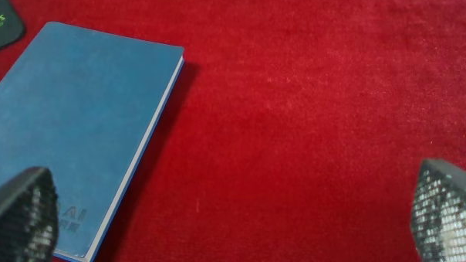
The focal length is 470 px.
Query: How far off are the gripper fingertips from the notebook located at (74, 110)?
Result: 33.0 centimeters
